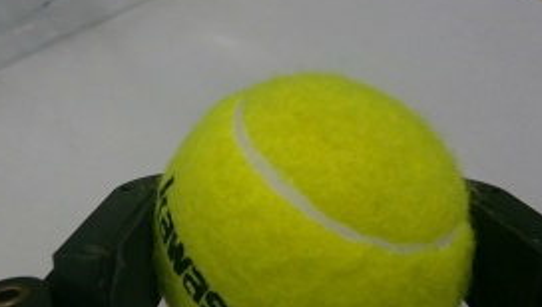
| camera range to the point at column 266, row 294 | 6.7 centimeters. |
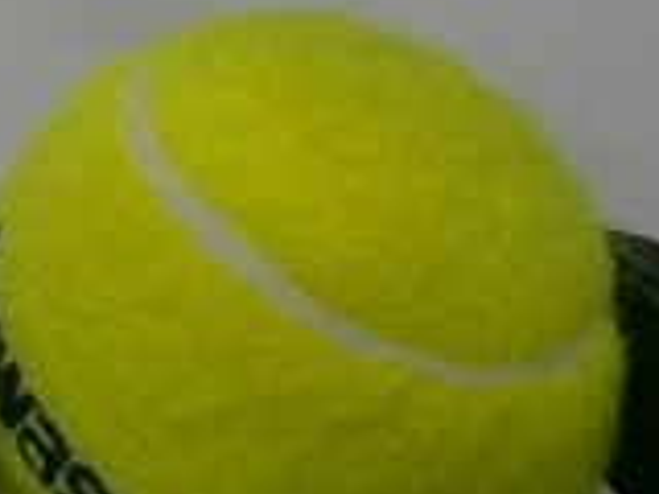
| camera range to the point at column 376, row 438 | 6.8 centimeters. |
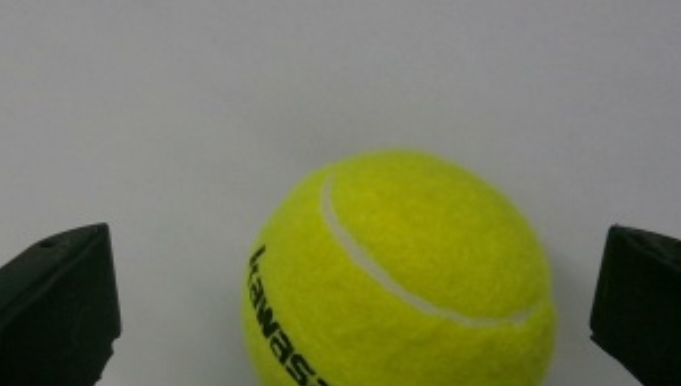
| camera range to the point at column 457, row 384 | 8.6 centimeters. |
